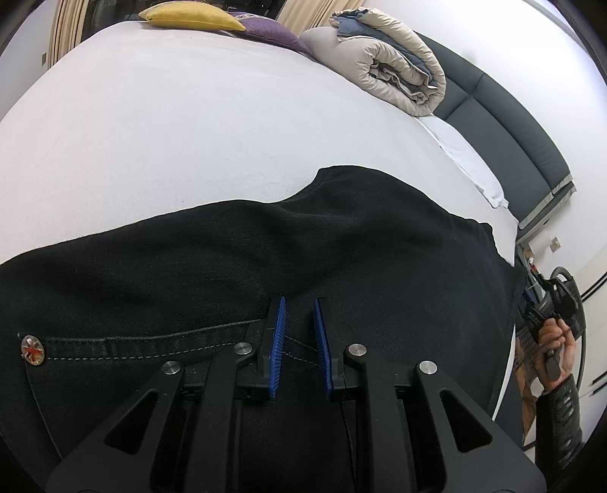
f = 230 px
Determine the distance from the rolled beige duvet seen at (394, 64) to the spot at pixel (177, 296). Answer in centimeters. 128cm
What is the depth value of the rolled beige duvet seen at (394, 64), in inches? 31in
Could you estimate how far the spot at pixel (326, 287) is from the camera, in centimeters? 14cm
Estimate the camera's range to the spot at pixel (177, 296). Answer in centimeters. 10cm
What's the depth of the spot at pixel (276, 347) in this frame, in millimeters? 82mm
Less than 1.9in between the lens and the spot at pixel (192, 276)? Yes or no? no
